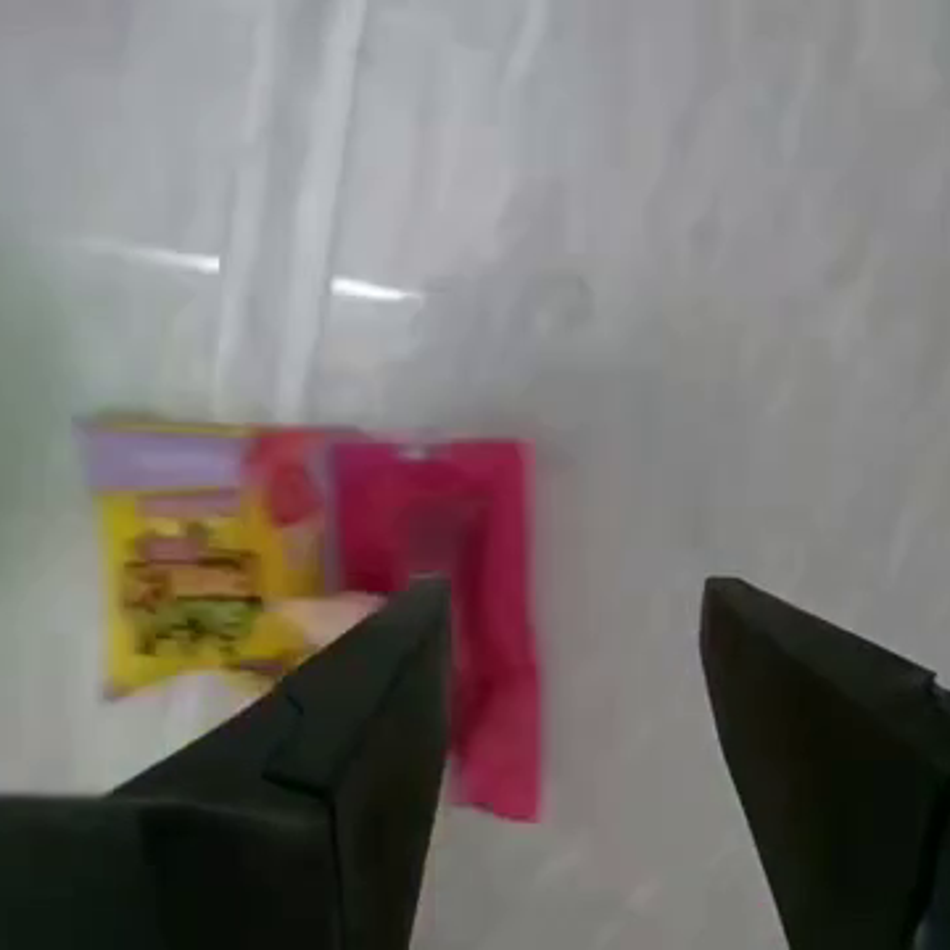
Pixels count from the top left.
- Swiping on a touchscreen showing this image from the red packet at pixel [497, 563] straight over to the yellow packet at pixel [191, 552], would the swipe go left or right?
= left
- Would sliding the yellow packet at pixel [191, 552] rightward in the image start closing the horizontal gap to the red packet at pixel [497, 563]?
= yes
